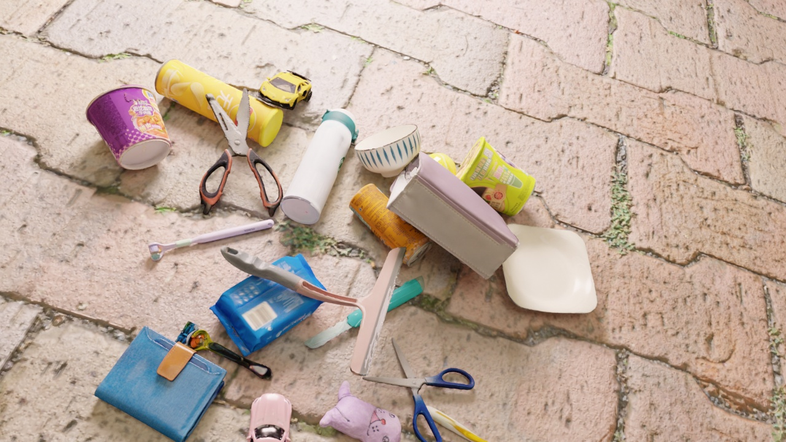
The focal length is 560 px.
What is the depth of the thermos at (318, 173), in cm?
96.0
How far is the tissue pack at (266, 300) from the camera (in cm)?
81.5
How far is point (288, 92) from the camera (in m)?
0.99
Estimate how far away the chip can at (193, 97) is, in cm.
97.5
